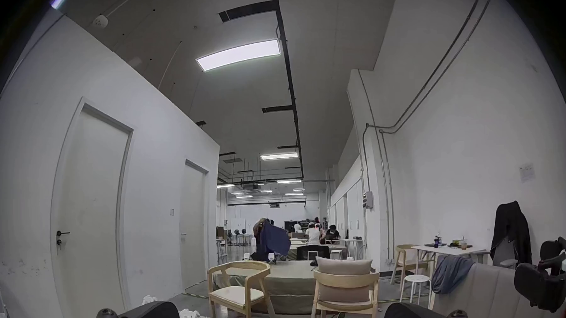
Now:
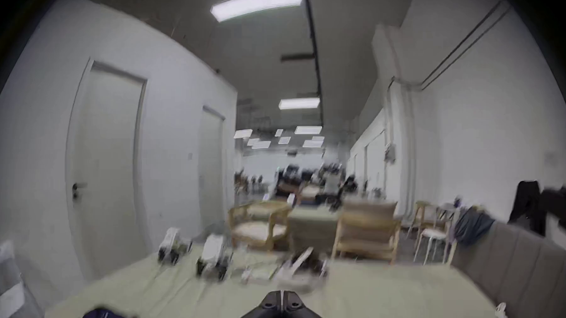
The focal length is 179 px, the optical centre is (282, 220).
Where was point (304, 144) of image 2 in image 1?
[286, 194]
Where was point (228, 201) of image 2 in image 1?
[210, 259]
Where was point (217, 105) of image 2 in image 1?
[199, 159]
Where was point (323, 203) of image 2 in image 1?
[304, 257]
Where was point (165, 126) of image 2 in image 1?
[147, 181]
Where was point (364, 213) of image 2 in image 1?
[340, 273]
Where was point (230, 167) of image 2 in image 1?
[212, 224]
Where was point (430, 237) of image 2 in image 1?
[413, 281]
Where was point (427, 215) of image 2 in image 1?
[408, 258]
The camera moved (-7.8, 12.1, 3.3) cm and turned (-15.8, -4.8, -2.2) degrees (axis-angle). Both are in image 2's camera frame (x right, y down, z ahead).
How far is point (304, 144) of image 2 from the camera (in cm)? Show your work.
Match in image 1: (286, 194)
Lens distortion: small
With the camera's turn undone = (286, 194) rotated by (15.8, 4.8, 2.2) degrees = (304, 140)
Parallax in y = 140 - 144 = -4 px, too small to triangulate
Depth by eye: about 753.2 cm
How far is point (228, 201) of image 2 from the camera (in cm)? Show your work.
Match in image 1: (210, 259)
Lens distortion: small
With the camera's turn undone = (210, 259) rotated by (15.8, 4.8, 2.2) degrees = (228, 206)
Parallax in y = 206 - 201 = 5 px, too small to triangulate
Depth by eye: about 367.8 cm
